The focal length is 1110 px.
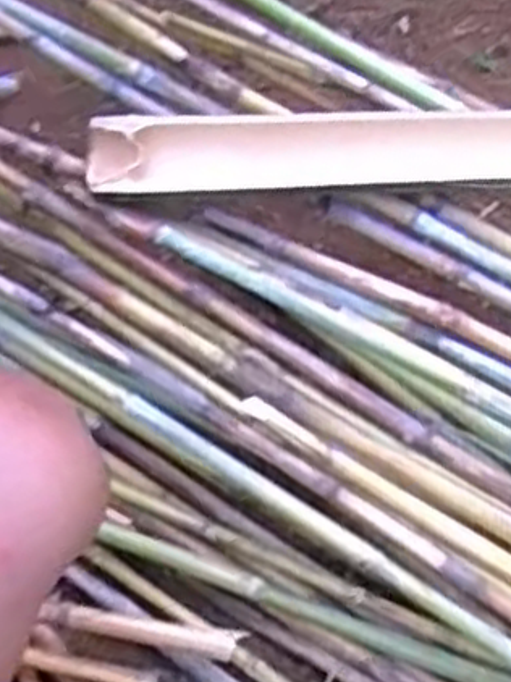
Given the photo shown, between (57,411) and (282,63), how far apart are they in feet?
1.412

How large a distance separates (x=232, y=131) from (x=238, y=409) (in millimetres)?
174

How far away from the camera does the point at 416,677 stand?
2.334 ft

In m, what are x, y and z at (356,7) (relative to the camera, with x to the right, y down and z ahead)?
(0.097, -0.317, 1.039)

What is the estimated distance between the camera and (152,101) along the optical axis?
0.764 m

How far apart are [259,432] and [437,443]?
4.08 inches

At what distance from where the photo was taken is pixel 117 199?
2.250 feet

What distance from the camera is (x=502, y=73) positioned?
1.007 m

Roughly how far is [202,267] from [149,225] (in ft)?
0.141

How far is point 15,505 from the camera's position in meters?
0.430

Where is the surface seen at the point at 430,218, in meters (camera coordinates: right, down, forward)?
(0.115, -0.081, 0.738)

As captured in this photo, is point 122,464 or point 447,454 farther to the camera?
point 122,464

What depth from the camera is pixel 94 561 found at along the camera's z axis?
74.0 cm

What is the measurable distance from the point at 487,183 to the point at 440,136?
0.045 metres

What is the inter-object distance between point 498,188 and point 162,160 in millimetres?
219

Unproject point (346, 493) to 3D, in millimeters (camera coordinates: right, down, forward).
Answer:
(50, 84, 642)

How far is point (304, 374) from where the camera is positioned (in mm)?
690

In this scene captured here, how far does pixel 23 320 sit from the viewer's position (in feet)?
2.228

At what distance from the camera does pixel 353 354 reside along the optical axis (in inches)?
27.33
